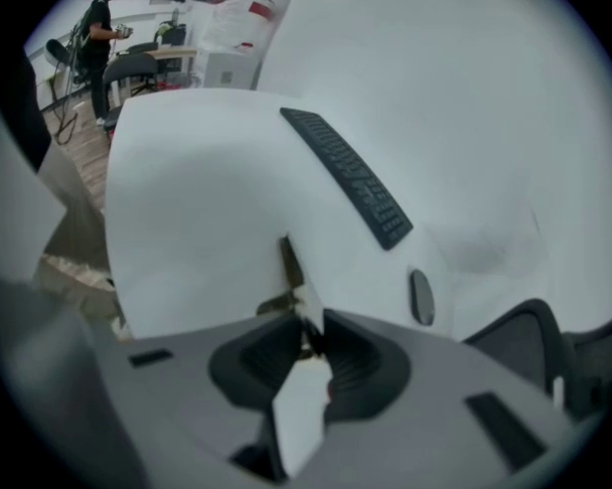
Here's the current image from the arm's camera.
[INFO] estimated depth of the point at [291, 183]: 23.1 centimeters.
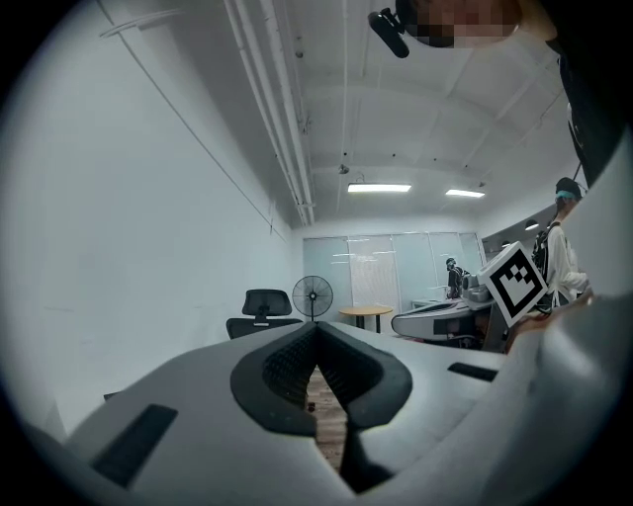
[INFO] estimated depth of the point at [291, 246]: 354.9 centimeters.
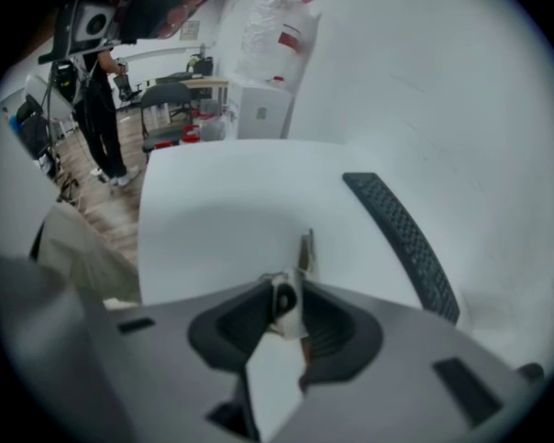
[INFO] estimated depth of the point at [366, 146]: 40.0 centimeters.
